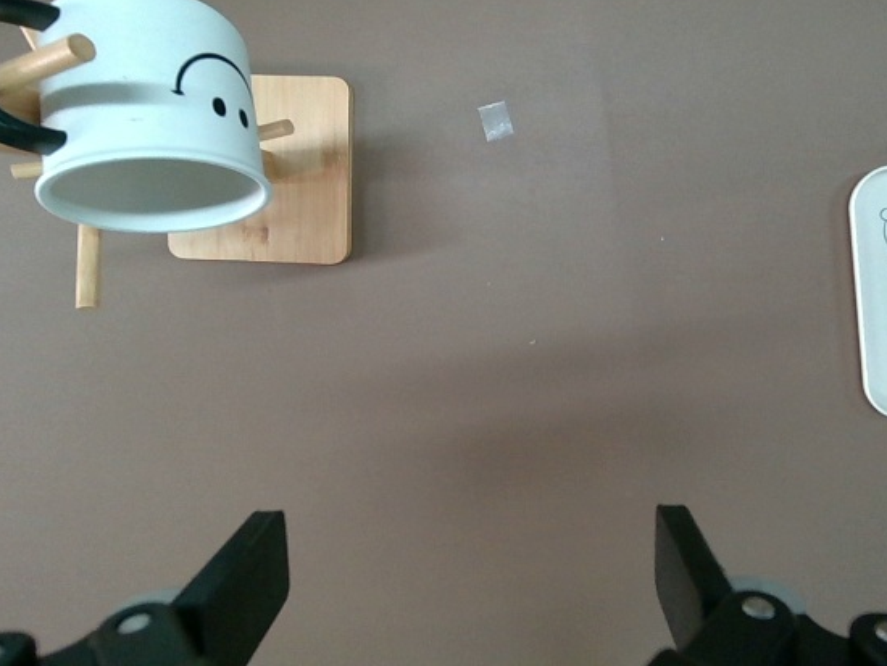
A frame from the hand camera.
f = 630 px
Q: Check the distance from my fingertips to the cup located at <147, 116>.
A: Approx. 21.3cm.
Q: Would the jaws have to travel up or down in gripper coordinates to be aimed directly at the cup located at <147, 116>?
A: Up.
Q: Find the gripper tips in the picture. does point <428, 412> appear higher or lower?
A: Higher.
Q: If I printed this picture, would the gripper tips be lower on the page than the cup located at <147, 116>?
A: Yes.
